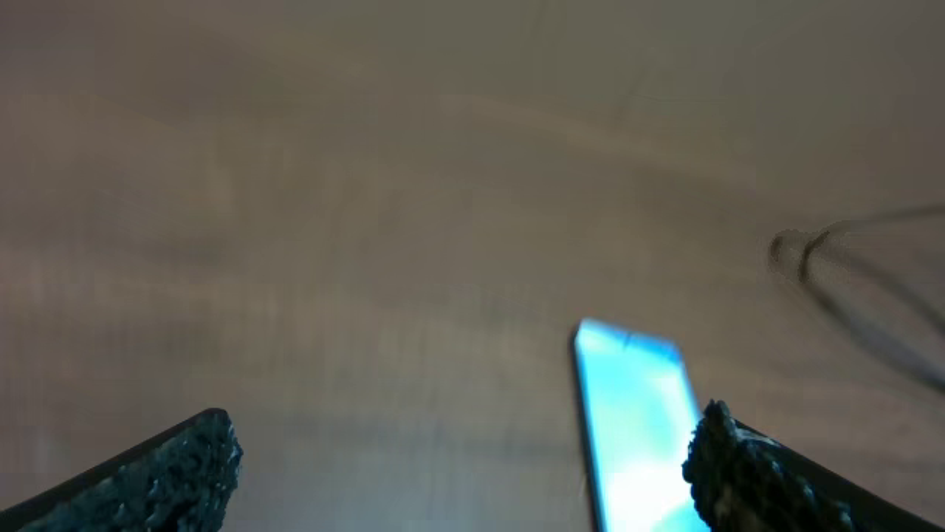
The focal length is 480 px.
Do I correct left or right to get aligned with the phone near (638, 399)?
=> right
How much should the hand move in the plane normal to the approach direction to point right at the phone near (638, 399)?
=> right by 9.5 centimeters, then down by 11.7 centimeters
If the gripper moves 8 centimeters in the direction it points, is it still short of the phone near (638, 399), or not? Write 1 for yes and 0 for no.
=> 1
